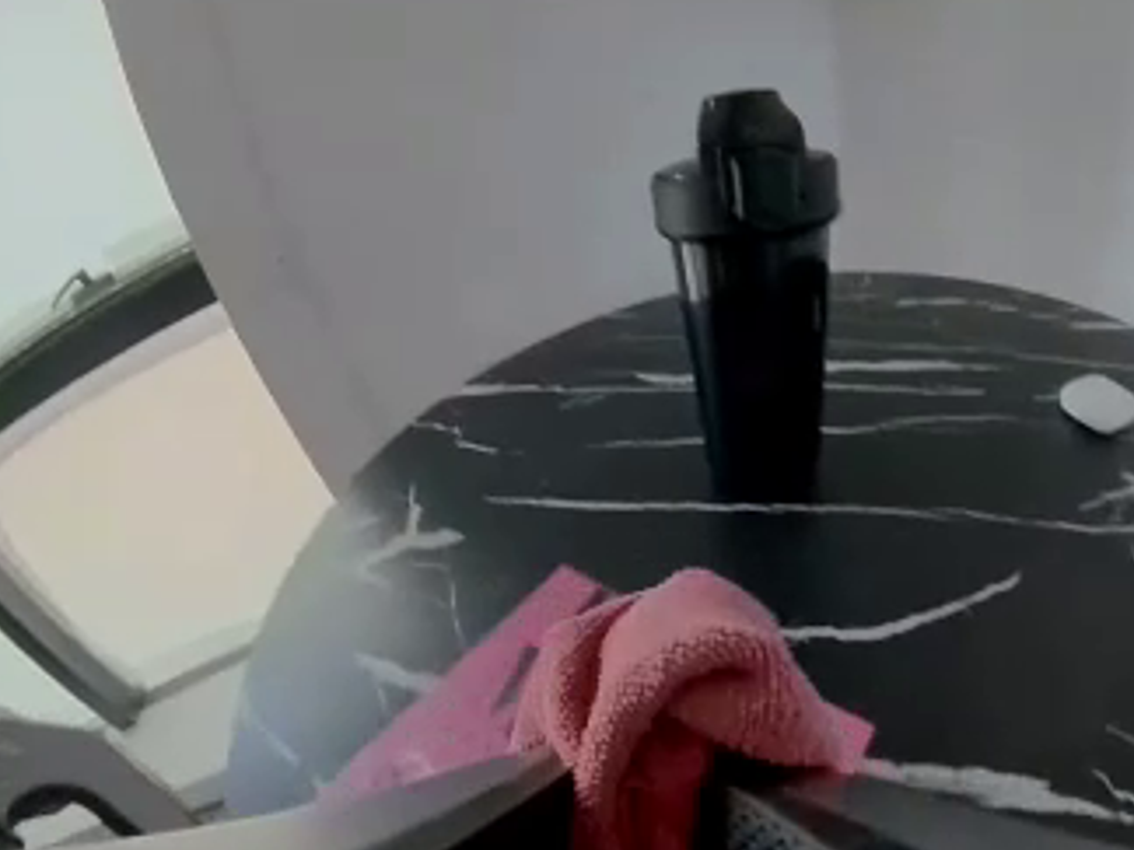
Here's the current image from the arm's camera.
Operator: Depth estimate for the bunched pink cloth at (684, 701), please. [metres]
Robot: about 0.090 m
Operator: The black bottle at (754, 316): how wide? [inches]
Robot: about 2.8 in
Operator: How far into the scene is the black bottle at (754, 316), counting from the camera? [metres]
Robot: about 0.243 m
